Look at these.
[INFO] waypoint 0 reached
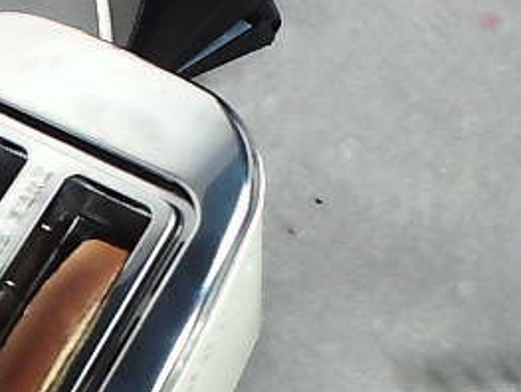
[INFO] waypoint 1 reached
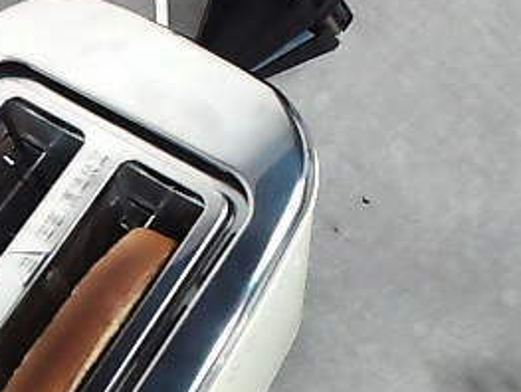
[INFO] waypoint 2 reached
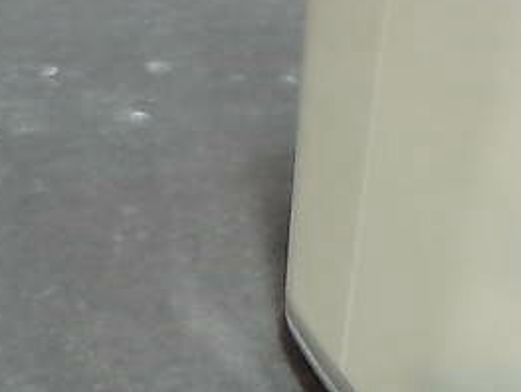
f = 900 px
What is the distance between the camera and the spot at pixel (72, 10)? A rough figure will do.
Roughly 619 mm.
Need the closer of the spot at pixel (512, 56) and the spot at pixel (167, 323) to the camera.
The spot at pixel (512, 56).
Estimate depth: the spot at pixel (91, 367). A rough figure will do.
Roughly 303 mm.
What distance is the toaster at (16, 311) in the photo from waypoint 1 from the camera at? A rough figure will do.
Roughly 308 mm.
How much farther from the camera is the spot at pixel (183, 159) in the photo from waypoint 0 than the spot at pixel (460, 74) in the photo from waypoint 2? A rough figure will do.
137 mm.
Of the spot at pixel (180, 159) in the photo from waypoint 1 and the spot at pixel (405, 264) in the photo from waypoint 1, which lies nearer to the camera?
The spot at pixel (180, 159) in the photo from waypoint 1.
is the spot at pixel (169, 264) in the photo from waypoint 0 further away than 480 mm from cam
Nope.
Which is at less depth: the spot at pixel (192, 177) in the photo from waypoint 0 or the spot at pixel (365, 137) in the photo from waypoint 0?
The spot at pixel (192, 177) in the photo from waypoint 0.
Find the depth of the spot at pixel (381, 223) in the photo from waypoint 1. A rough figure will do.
Roughly 515 mm.
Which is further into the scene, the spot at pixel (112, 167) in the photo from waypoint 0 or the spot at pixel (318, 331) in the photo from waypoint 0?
The spot at pixel (318, 331) in the photo from waypoint 0.
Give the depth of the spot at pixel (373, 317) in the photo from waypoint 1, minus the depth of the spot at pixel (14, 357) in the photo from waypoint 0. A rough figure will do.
210 mm.
